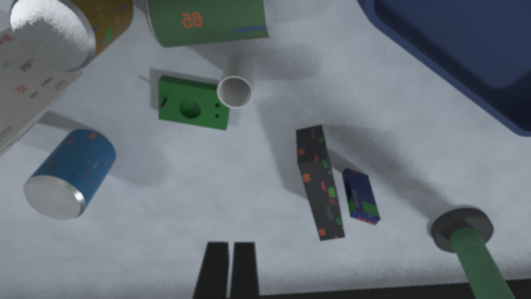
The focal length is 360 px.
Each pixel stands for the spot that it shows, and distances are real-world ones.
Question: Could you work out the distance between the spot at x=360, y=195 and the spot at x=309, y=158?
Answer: approx. 11 cm

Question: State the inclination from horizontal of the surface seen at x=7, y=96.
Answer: approx. 90°

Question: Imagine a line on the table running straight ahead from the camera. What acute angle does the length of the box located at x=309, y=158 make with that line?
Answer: approx. 20°

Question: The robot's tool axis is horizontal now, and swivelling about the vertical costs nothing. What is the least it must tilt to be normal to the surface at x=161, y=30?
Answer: approx. 79°

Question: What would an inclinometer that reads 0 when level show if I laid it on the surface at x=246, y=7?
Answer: approx. 11°

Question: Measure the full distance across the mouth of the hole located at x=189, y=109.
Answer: approx. 3 cm

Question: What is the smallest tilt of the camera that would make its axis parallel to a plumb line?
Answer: approx. 36°

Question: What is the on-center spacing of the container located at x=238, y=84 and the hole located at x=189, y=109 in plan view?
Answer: approx. 9 cm

